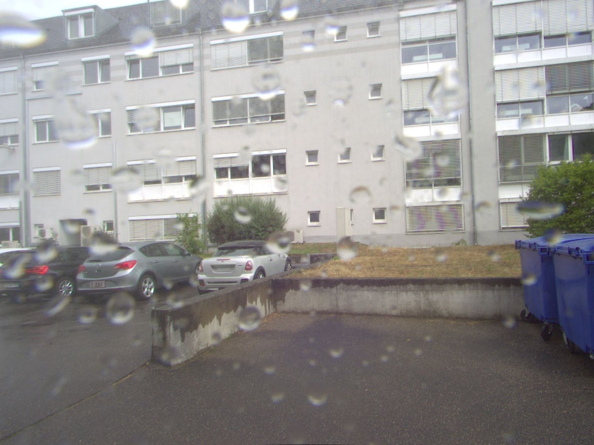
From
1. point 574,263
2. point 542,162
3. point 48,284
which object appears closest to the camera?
point 574,263

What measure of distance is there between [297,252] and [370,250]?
2994 mm

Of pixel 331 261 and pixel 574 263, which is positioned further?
pixel 331 261

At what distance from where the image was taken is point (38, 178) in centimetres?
2270

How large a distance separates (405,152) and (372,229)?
4068mm

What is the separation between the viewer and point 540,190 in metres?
13.0

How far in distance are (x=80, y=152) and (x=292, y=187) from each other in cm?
1314

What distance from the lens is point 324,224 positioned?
18951 millimetres

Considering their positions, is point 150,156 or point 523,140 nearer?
point 523,140

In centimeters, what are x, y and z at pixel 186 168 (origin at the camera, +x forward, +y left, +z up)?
(2070, 618, 293)

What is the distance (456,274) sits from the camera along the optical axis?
703 cm

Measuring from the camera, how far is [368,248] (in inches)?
619

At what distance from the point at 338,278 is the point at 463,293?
7.38ft

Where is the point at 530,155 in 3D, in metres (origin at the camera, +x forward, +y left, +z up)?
(18.60, -12.11, 3.35)

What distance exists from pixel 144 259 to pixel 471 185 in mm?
15008

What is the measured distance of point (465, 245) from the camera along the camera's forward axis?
630 inches

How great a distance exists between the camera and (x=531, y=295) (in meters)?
5.54

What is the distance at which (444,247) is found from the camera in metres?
15.6

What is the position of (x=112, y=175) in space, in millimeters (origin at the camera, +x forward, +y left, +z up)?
(21681, 10767, 2619)

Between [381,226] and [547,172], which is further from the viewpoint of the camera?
[381,226]

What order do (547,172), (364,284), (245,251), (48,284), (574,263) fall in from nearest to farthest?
(574,263), (364,284), (245,251), (48,284), (547,172)

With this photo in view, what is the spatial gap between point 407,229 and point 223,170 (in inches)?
463

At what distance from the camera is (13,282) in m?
9.81
